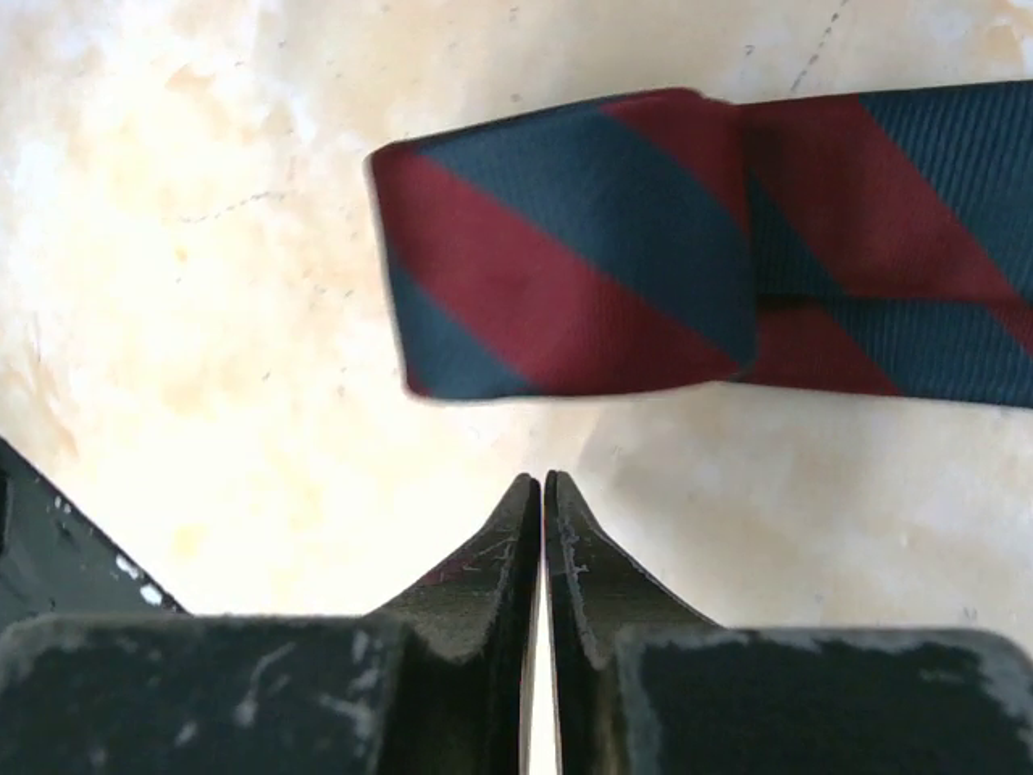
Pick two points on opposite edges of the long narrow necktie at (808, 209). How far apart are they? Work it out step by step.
Actual size: about 5.2 cm
Opposite edges: (808, 99), (808, 388)
Apparent size = 388 - 99 = 289 px
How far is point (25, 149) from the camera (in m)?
0.255
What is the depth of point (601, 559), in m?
0.097
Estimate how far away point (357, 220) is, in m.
0.186
